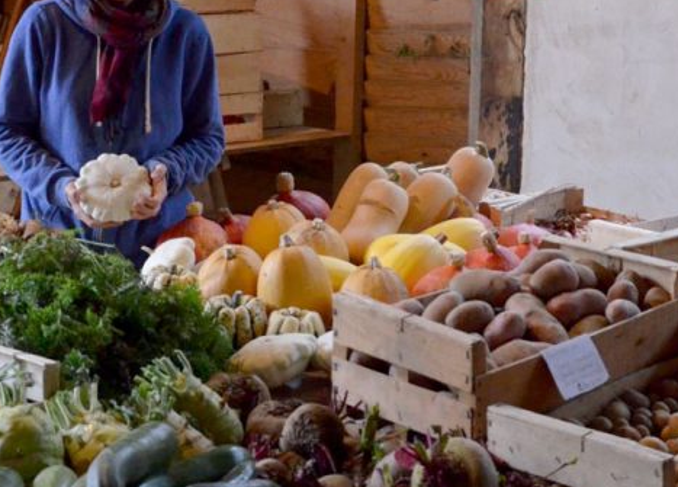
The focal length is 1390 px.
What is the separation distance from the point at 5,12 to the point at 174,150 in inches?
162

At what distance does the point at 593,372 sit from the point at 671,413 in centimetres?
20

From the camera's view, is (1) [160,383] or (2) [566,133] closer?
(1) [160,383]

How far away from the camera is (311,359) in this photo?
2881 mm

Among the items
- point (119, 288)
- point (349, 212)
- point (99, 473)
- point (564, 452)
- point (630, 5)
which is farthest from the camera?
point (630, 5)

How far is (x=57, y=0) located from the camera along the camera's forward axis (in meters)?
3.75

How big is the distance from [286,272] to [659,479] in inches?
46.3

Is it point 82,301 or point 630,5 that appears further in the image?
point 630,5

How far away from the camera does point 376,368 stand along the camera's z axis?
2.57 m

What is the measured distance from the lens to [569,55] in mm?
4859

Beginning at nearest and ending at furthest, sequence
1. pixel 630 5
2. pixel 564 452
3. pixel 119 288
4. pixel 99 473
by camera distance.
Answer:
pixel 99 473
pixel 564 452
pixel 119 288
pixel 630 5

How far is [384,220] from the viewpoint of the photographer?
11.7 feet

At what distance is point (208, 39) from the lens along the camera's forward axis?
154 inches

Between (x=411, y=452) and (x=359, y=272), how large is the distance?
40.6 inches

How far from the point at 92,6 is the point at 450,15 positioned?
229 cm

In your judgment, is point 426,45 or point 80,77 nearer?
point 80,77

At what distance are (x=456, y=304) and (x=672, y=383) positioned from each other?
1.45 ft

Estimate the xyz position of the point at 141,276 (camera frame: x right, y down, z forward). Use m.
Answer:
(-0.41, 0.07, 2.91)

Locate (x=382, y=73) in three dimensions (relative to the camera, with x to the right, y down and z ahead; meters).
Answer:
(0.19, -0.72, 5.94)

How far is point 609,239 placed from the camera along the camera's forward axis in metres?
3.55

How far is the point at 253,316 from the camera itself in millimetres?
2984

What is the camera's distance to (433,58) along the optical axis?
5746 mm

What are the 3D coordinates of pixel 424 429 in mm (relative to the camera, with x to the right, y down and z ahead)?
(148, 322, 2434)
